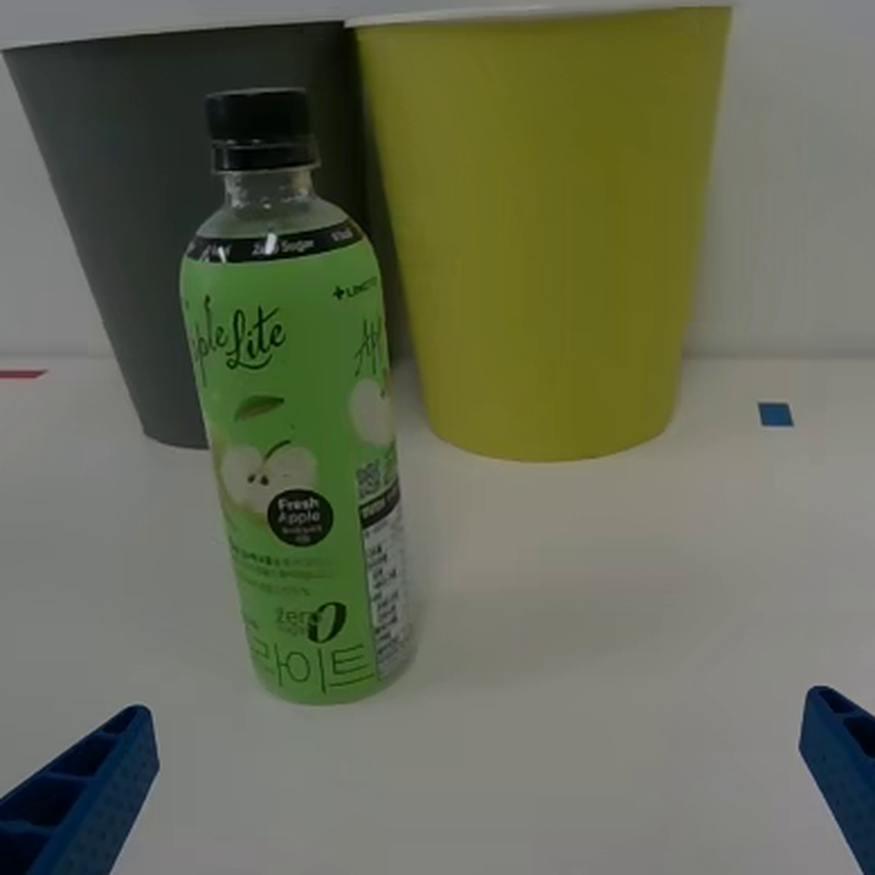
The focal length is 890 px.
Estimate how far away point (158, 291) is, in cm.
48.6
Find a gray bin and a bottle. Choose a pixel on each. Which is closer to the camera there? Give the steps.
Gray bin: pixel (138, 199), depth ≈ 45.7 cm
Bottle: pixel (300, 421), depth ≈ 27.1 cm
Depths: 27.1 < 45.7
Closer: bottle
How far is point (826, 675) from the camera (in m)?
0.326
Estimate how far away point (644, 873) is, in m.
0.253
